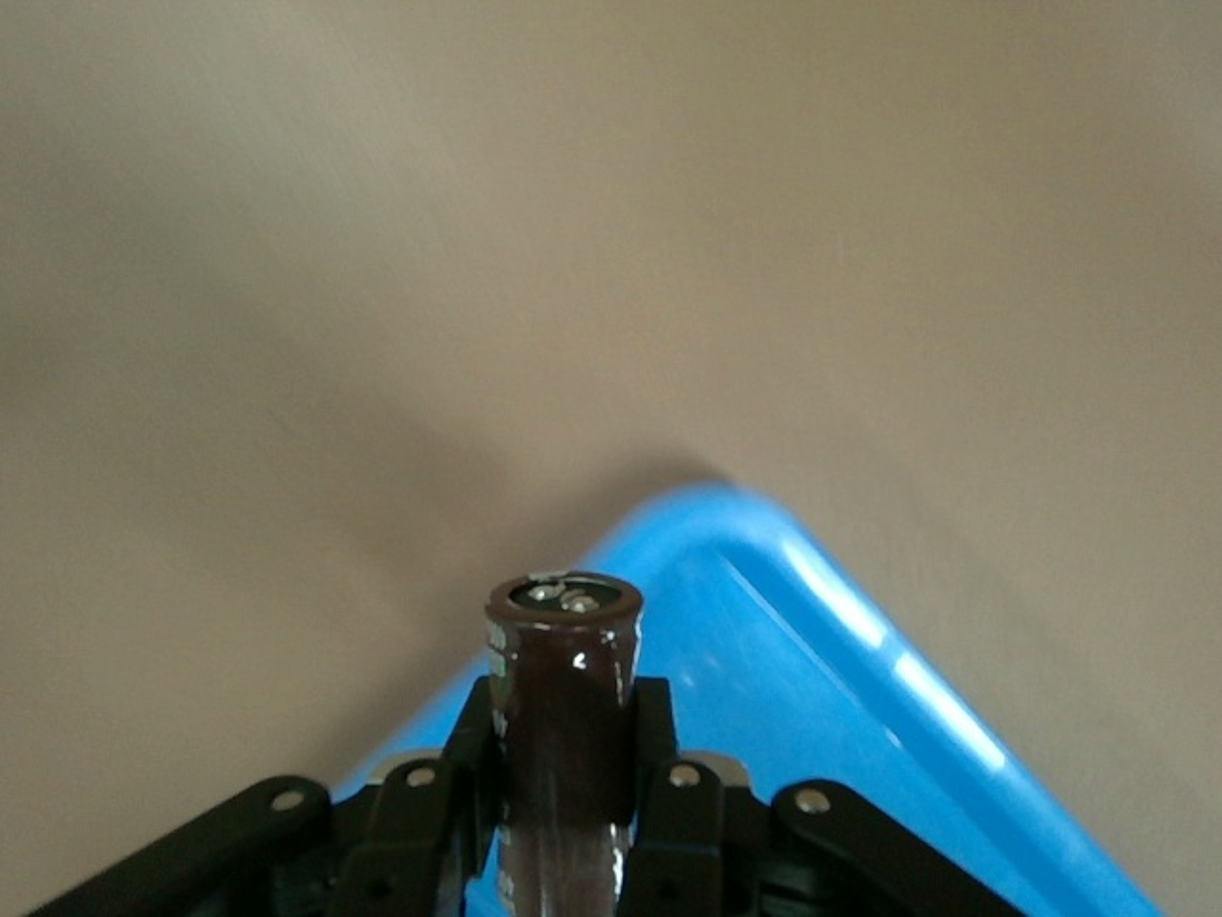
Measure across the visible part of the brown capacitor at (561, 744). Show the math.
Actual size ~ 2.3 cm
Opposite edges: (501, 744), (634, 744)
Apparent size = 634 - 501 = 133 px
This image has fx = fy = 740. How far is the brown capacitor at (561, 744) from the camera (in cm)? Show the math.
Depth = focal length * actual size / apparent size = 740 * 2.3 / 133 = 12.8 cm
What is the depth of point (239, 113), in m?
0.23
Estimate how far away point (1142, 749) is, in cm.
25.6
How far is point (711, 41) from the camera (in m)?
0.23
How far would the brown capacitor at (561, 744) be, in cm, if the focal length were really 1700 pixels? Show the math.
Depth = focal length * actual size / apparent size = 1700 * 2.3 / 133 = 29.4 cm
